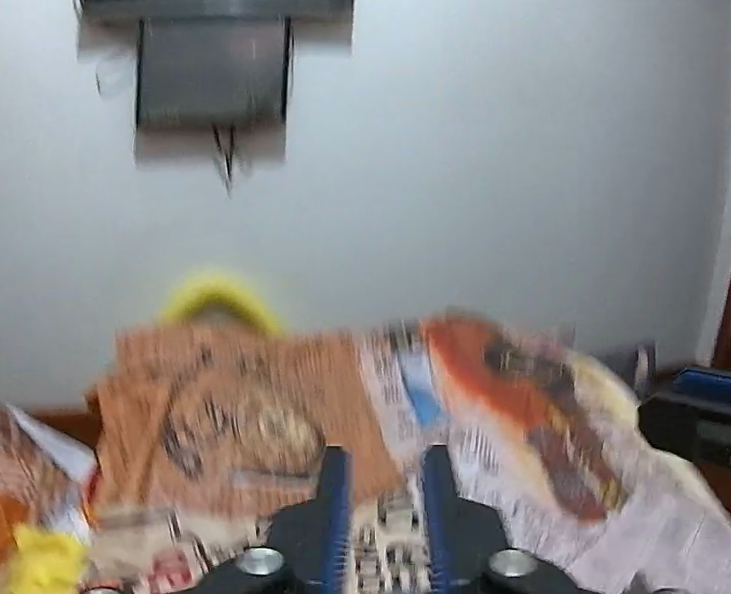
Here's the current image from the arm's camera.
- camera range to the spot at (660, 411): 0.138 metres
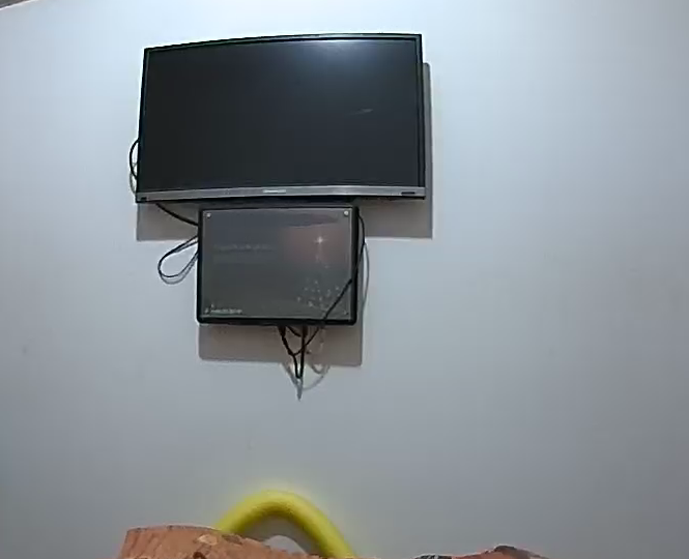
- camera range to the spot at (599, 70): 1.622 metres
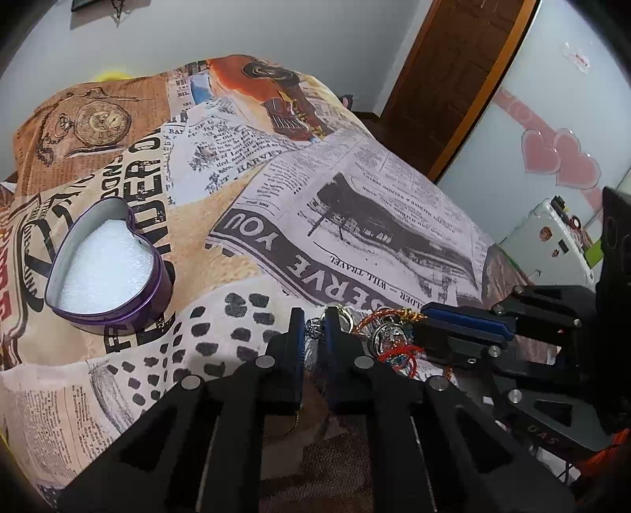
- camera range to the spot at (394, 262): 0.173 metres
